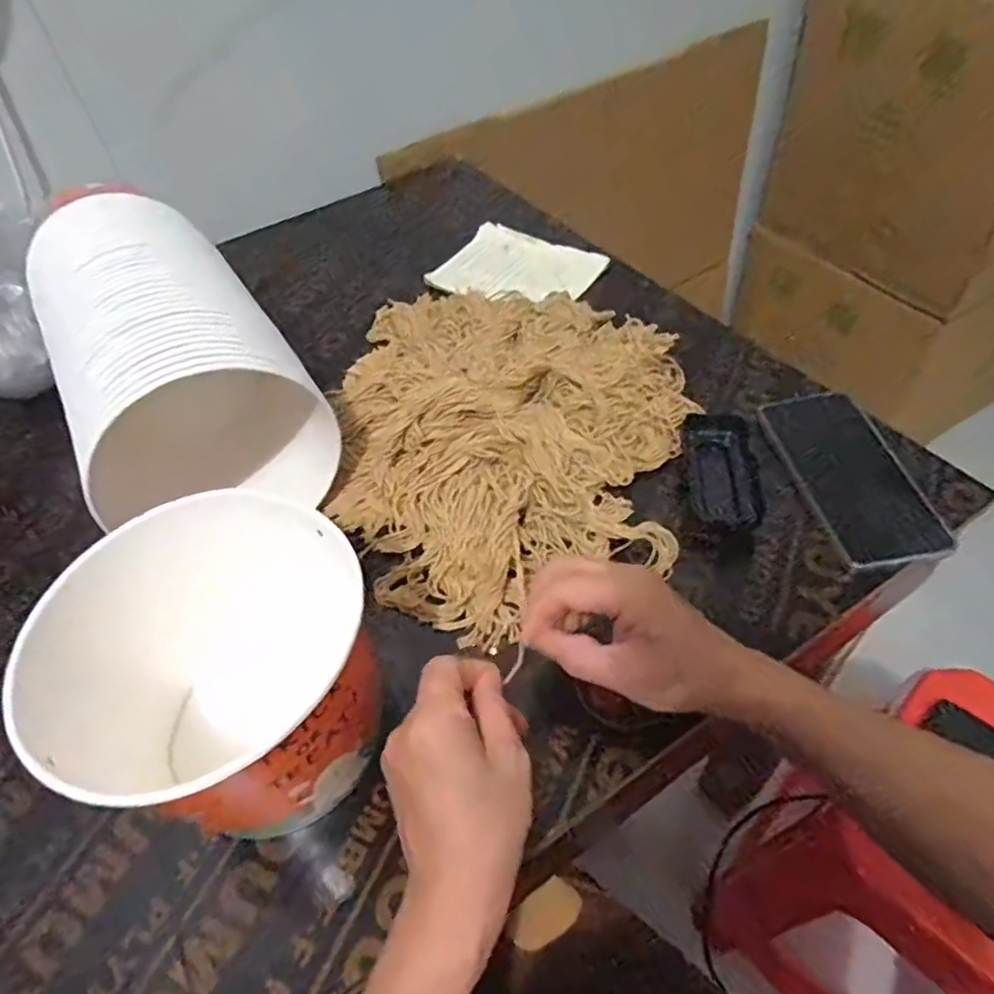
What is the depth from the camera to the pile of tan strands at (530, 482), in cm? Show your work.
Edges: (333, 405), (699, 405)
Real size across the view ≈ 30.8 cm
Apparent size = 699 - 333 = 366 px
Focal length ≈ 650 px
Depth = focal length × real size / apparent size = 650 × 30.8 / 366 = 54.7 cm
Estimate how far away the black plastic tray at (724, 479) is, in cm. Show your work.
Edges: (717, 414), (732, 531)
Real size across the view ≈ 9.4 cm
Apparent size = √((732 - 717)² + (531 - 414)²) = 118 px
Depth = focal length × real size / apparent size = 650 × 9.4 / 118 = 51.8 cm
